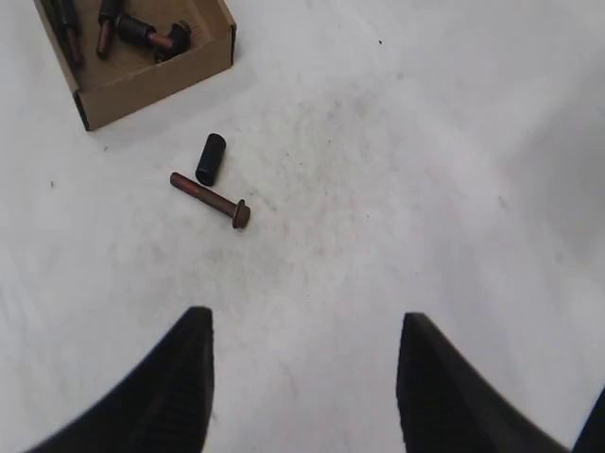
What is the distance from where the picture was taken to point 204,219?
347 millimetres

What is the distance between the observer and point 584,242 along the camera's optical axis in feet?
1.243

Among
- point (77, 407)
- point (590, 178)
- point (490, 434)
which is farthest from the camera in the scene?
point (590, 178)

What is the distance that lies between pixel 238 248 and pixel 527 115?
0.294m

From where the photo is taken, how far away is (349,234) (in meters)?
0.358

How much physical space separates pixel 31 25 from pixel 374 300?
1.205 ft

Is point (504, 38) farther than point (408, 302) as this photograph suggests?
Yes

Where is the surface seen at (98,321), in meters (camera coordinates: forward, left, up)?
(0.303, 0.132, -0.074)

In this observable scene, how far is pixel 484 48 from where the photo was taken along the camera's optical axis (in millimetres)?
467

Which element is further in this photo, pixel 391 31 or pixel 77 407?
pixel 391 31

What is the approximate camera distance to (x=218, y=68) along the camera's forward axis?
394mm

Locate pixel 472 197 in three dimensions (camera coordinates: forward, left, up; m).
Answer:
(0.387, -0.139, 0.007)

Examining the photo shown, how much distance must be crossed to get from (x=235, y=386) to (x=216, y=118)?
0.209 meters

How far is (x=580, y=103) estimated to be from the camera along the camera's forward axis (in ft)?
1.473

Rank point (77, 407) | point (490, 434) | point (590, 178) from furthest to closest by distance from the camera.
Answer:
point (590, 178)
point (77, 407)
point (490, 434)

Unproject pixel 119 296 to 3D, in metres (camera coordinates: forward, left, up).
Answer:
(0.313, 0.122, -0.060)

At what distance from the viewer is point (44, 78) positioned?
38.4 centimetres

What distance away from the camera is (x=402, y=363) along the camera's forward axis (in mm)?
112

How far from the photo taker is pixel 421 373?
9.9 centimetres

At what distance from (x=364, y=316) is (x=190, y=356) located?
9.69 inches

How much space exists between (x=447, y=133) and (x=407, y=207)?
0.086 meters

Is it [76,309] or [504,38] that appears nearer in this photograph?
[76,309]

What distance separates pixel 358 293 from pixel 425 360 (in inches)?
9.49
